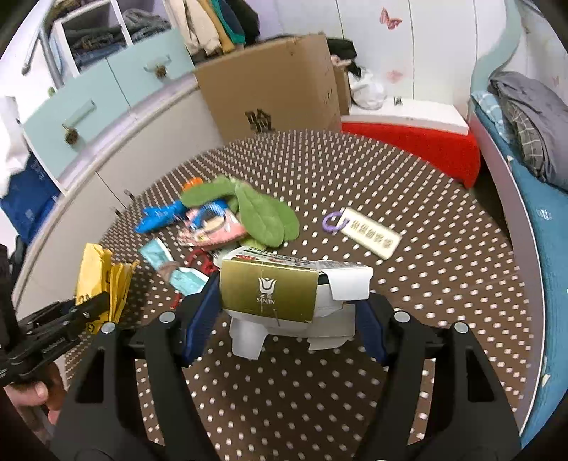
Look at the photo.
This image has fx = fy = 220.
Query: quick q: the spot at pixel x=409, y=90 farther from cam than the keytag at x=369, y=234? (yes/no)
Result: Yes.
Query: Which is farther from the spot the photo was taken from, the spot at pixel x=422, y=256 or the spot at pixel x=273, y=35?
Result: The spot at pixel x=273, y=35.
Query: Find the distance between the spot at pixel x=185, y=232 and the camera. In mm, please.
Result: ~215 millimetres.
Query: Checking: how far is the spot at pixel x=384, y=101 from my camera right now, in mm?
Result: ~1016 millimetres.
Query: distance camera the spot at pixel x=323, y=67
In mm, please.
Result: ~662 millimetres.
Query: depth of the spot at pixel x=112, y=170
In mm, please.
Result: ~502 millimetres.
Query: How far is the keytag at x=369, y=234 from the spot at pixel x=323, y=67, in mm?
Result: ~764 millimetres.
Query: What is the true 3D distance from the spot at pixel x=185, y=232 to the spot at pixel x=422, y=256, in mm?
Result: ~227 millimetres.
